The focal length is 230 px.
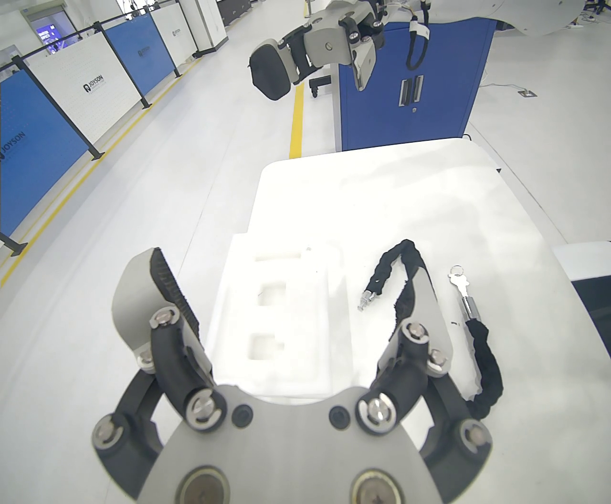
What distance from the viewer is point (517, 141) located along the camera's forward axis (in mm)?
1456

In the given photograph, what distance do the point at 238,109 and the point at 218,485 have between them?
3.179 meters

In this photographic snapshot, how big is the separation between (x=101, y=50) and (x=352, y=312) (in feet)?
14.691

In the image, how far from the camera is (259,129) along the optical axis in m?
2.211

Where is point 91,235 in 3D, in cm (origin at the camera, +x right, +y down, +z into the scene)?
(-163.9, -17.5, 179.5)

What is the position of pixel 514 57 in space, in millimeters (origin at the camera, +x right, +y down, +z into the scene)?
(2493, -2230, 2231)

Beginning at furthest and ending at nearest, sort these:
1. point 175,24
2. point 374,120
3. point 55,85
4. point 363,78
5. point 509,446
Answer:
point 175,24
point 55,85
point 374,120
point 509,446
point 363,78

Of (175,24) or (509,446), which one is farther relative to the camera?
(175,24)

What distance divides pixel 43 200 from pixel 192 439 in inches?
138.39

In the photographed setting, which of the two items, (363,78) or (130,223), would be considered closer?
(363,78)

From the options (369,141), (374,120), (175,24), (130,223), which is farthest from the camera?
(175,24)

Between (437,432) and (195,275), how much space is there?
137.5 cm

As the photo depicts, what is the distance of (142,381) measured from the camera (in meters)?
0.078

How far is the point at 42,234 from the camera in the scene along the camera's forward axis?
6.551 feet

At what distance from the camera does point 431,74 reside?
0.927m

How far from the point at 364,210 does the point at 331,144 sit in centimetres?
150.5

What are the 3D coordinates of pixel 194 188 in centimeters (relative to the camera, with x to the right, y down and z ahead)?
(-79.0, -55.0, 184.2)

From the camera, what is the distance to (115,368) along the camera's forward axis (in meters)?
1.083

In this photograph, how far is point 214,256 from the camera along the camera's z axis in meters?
1.357

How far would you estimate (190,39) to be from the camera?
14.115ft

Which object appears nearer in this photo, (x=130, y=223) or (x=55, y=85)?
(x=130, y=223)

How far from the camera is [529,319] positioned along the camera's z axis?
12.82 inches

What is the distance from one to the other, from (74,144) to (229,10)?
16.924ft
